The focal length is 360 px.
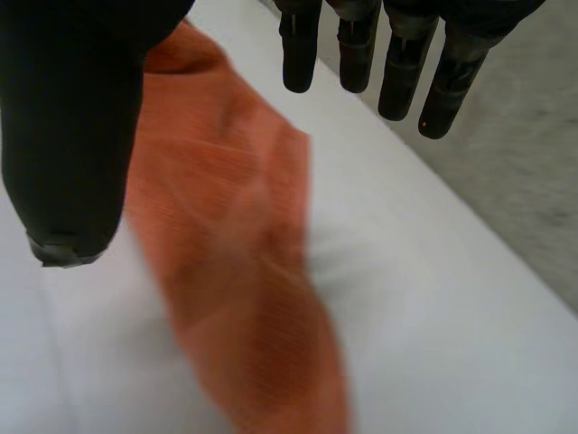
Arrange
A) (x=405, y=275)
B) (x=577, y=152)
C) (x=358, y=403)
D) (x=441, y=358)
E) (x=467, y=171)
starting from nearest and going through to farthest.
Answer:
1. (x=358, y=403)
2. (x=441, y=358)
3. (x=405, y=275)
4. (x=577, y=152)
5. (x=467, y=171)

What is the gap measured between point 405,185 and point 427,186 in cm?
6.5

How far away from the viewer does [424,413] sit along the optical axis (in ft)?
0.727

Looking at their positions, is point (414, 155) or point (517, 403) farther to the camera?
point (414, 155)

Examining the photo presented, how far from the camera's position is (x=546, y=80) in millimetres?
458

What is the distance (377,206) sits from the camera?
15.20 inches

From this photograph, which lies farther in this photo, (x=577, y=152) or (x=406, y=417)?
(x=577, y=152)

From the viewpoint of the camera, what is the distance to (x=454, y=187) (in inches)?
21.90

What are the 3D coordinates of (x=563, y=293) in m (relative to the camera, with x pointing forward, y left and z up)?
(0.466, -0.366, -0.105)

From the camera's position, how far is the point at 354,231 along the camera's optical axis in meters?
0.327

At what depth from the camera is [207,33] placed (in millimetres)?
503

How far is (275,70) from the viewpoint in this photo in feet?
1.756

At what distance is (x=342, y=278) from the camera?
0.895 feet

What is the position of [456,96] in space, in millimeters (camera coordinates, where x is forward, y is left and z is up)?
(134, -65, 45)

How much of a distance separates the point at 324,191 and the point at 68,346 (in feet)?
0.816

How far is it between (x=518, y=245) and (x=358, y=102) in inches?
13.51

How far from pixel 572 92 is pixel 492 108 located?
9.0 centimetres
